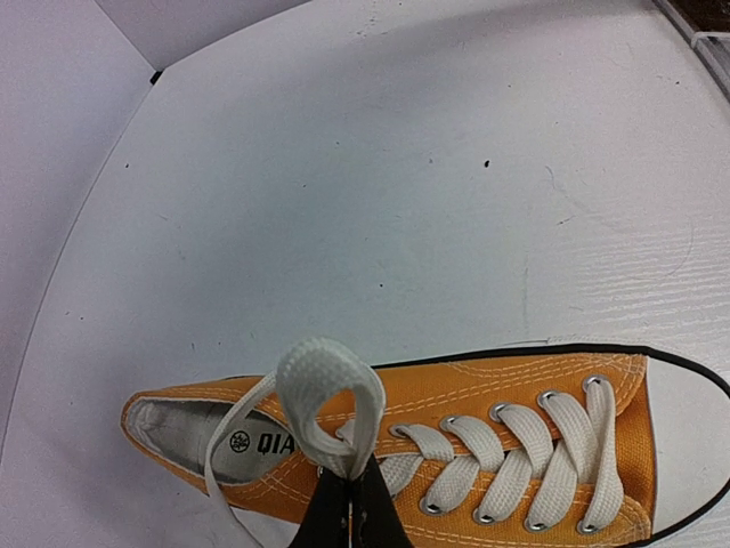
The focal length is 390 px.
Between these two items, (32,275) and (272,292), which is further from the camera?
(32,275)

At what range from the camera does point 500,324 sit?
17.2 centimetres

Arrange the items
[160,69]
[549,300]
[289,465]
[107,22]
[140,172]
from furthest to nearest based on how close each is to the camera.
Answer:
[160,69], [107,22], [140,172], [549,300], [289,465]

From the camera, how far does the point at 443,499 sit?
0.097 metres

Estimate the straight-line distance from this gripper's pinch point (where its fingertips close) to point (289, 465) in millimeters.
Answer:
32

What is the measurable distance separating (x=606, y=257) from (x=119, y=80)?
0.756 metres

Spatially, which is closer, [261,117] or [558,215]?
[558,215]

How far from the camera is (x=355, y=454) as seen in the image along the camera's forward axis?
0.285ft

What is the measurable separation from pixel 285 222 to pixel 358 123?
0.094 meters

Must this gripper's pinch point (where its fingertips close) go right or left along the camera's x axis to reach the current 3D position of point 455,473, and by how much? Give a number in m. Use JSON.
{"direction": "right", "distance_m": 0.029}

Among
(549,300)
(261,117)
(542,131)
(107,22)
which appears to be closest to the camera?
(549,300)

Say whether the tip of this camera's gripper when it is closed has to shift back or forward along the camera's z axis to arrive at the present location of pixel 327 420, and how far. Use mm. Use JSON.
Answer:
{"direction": "forward", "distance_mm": 36}

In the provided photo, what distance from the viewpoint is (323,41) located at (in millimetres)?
373

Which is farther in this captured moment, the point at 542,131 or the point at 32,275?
the point at 32,275

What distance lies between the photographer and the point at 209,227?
0.293 metres

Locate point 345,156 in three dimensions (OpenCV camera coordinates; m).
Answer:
(-0.007, -0.077, 0.267)

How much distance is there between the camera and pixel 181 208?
32.5 cm

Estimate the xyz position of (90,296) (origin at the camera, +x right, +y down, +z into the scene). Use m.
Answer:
(-0.270, 0.030, 0.333)

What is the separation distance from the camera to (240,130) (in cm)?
34.6

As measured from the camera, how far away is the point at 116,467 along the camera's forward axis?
0.222m

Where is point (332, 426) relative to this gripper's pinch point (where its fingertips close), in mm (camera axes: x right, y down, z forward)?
(-8, 3, 33)

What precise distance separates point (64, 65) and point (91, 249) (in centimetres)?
35.8

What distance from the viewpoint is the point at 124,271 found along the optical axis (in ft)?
1.056

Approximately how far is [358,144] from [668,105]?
22.1 cm

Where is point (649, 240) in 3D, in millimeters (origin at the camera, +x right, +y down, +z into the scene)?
(148, -13, 157)

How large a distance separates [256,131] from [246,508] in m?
0.303

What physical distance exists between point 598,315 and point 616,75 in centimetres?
18.0
